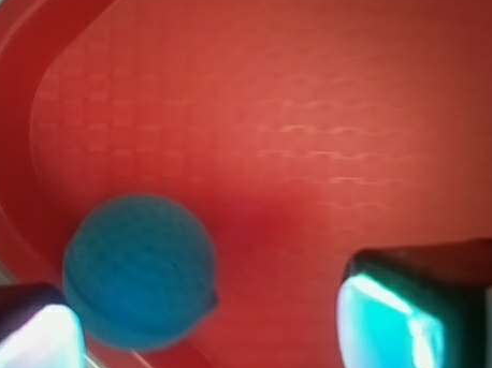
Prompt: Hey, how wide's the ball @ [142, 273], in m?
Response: It's about 0.036 m across.

